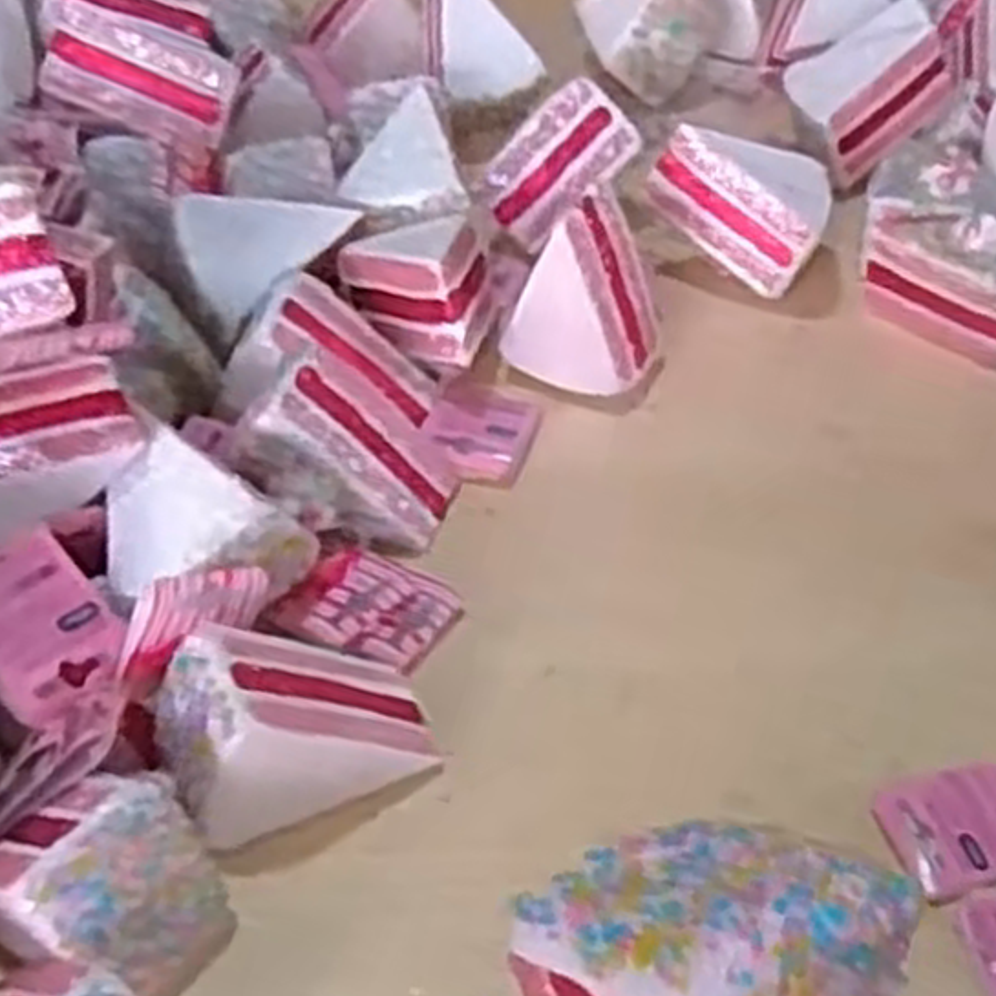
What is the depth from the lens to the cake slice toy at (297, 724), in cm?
48.4
